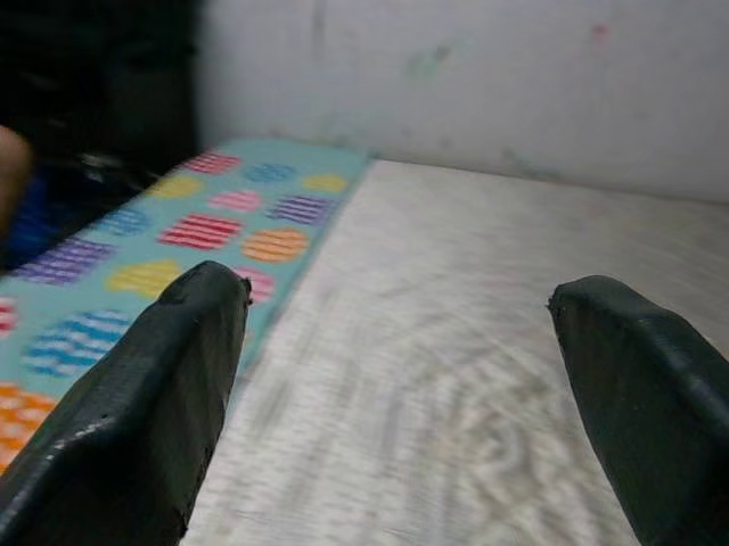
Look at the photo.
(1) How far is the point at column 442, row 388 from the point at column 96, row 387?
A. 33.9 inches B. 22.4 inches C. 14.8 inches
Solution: B.
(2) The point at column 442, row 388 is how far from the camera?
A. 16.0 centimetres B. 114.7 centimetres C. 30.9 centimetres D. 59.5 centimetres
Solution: D.
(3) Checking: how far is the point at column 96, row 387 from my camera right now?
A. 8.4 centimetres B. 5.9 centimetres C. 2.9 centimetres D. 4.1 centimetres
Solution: B.
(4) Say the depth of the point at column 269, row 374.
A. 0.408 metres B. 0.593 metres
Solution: B.
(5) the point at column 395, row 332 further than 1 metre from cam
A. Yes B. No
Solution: B.
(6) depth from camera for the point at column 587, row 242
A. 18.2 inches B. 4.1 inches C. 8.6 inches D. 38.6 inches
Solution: D.
